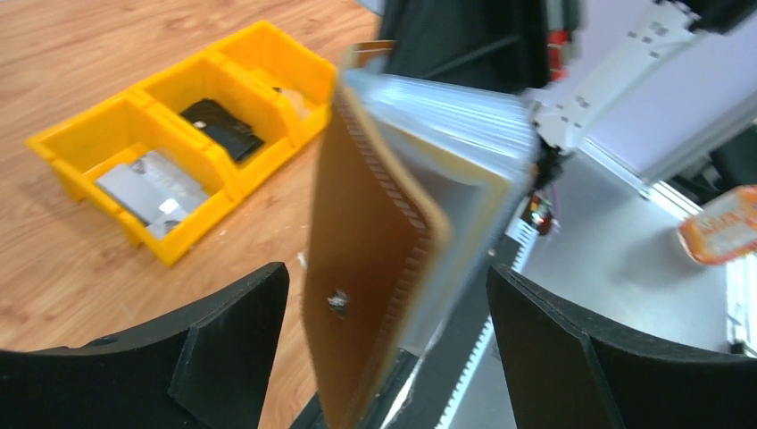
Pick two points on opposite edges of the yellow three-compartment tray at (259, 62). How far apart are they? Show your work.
True size ≈ 18.8 cm
Edges: (152, 76), (254, 189)
Apparent size = sqrt((254 - 152)^2 + (189 - 76)^2) = 152 px
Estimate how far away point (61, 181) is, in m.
0.427
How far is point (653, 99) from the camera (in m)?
0.724
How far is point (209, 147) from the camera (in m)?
0.445
